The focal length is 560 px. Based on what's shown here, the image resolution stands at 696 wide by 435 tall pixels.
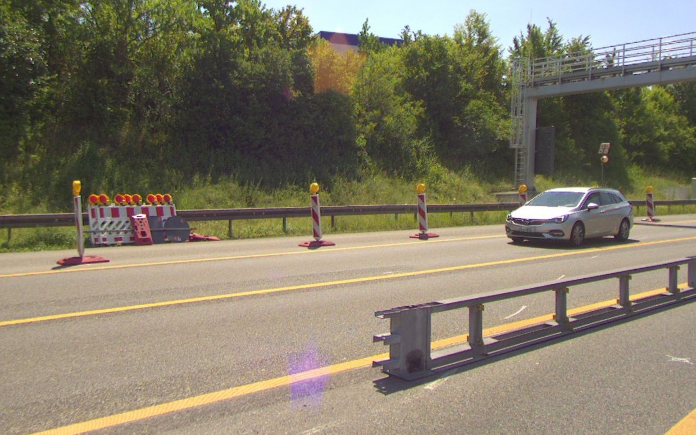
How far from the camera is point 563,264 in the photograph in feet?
36.8

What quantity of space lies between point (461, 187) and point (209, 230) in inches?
561

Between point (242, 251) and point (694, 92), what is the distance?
5877cm

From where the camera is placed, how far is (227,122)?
76.4 feet

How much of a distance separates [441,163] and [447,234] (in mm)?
13743

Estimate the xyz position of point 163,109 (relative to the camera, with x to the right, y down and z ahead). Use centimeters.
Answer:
(-748, -419, 2168)

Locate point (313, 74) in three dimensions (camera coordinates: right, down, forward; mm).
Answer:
(-1627, -6484, 25921)

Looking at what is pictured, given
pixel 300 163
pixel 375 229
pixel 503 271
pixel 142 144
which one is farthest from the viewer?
pixel 300 163

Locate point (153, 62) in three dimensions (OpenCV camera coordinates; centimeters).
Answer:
(-778, -595, 2126)

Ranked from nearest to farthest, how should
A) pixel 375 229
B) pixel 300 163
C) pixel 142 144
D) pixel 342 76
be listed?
pixel 375 229 → pixel 142 144 → pixel 300 163 → pixel 342 76

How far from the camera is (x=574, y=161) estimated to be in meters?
40.4

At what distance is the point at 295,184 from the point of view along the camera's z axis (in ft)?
74.3

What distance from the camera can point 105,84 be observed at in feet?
68.1

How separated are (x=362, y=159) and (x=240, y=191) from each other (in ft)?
28.9

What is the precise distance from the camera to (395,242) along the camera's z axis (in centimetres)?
1474

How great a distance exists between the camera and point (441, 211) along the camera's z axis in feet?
74.7

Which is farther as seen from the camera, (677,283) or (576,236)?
(576,236)

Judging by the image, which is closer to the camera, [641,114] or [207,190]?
[207,190]

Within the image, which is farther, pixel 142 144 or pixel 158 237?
pixel 142 144

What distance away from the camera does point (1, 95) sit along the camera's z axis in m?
17.1

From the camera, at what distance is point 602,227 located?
51.7 ft

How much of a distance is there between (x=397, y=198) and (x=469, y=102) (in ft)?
42.2

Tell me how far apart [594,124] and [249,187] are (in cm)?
3151
